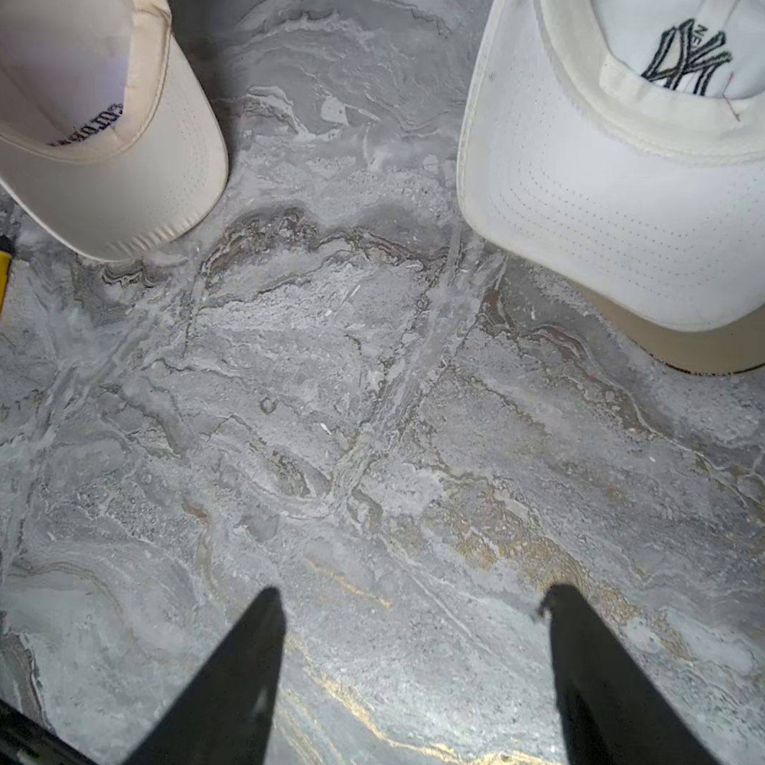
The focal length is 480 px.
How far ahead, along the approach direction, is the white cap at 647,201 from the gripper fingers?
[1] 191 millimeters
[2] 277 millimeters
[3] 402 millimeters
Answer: [1] 191 millimeters
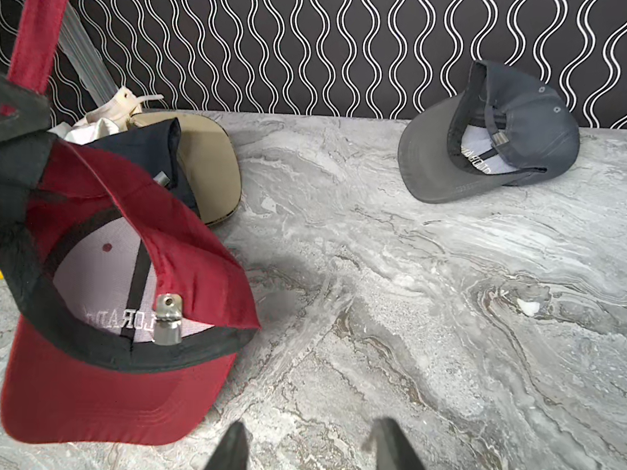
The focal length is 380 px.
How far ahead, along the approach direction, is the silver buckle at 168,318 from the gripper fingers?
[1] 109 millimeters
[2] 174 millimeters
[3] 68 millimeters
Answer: [2] 174 millimeters
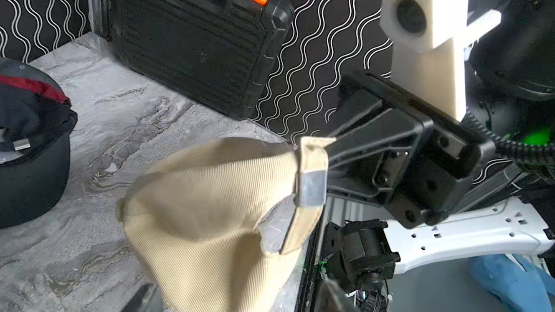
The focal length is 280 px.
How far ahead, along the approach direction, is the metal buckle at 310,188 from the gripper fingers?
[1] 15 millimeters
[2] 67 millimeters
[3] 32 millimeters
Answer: [2] 67 millimeters
